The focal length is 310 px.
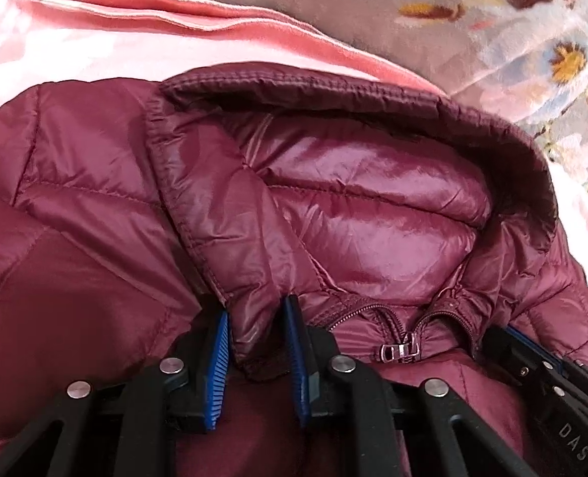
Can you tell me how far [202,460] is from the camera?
0.245ft

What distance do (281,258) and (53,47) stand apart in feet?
0.76

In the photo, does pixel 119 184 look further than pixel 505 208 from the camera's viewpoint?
No

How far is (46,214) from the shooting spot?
92 millimetres

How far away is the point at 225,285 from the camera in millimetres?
109

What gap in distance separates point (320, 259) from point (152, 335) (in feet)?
0.25

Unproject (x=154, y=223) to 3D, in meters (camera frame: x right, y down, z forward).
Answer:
(-0.052, -0.005, 0.108)

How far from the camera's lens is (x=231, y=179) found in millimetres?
117

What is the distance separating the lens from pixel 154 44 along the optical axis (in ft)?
0.60

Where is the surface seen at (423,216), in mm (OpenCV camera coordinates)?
(69, -11, 155)

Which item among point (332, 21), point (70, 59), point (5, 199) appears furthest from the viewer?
point (332, 21)

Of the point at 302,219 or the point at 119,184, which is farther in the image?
the point at 302,219

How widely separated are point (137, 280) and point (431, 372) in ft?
0.43

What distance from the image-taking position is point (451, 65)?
23.5cm

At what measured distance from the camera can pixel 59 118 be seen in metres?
0.10

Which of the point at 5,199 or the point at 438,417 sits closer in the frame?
the point at 438,417

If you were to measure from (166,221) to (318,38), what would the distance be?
0.20 m

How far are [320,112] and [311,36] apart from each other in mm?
127

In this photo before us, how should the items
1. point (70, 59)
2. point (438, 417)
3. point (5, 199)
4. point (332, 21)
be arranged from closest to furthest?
point (438, 417)
point (5, 199)
point (70, 59)
point (332, 21)

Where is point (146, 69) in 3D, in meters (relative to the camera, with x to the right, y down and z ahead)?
(-0.096, -0.114, 0.169)

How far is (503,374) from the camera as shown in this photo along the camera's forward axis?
0.13 metres

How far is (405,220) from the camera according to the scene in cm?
14.9

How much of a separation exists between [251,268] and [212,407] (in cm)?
5.4
